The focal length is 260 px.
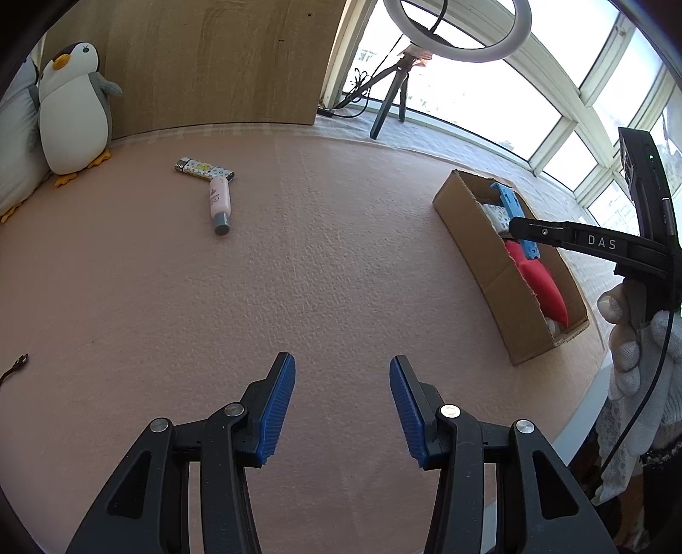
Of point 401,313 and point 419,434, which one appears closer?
point 419,434

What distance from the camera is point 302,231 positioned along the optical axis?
0.252 metres

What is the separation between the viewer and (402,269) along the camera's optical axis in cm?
26.4

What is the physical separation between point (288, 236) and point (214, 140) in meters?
0.220

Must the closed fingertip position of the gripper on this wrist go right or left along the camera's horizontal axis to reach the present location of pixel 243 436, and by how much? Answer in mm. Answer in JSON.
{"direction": "left", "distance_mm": 29}

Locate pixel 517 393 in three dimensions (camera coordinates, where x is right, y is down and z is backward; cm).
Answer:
(19.1, 11.2, -22.5)

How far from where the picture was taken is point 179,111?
0.282 metres

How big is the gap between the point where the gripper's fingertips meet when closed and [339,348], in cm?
7.1

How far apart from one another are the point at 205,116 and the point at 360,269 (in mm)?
357

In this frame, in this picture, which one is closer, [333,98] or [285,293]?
[285,293]

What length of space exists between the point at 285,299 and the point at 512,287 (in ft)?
0.752

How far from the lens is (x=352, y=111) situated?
0.464m

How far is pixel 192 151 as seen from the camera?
27.6 centimetres

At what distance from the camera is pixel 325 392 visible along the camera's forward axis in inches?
7.10

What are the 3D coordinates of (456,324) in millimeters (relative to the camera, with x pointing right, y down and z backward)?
(116, 34, -248)

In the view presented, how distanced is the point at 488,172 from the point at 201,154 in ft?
2.056

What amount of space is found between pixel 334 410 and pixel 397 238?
195mm

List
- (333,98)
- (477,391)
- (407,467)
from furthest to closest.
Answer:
(333,98) → (477,391) → (407,467)

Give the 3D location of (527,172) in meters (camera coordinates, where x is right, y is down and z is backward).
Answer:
(0.721, -0.461, -0.758)

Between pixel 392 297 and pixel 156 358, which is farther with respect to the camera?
pixel 392 297

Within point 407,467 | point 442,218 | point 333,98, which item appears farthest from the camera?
point 333,98

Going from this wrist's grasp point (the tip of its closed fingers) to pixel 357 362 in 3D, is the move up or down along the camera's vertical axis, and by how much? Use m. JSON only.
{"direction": "down", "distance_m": 0.020}

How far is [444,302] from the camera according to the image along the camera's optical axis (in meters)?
0.258

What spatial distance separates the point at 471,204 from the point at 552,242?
5.85 inches

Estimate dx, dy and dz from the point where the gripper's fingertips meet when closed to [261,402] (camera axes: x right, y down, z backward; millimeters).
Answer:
(-26, 2, 52)

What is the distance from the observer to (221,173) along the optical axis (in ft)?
0.824

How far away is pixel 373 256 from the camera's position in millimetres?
261
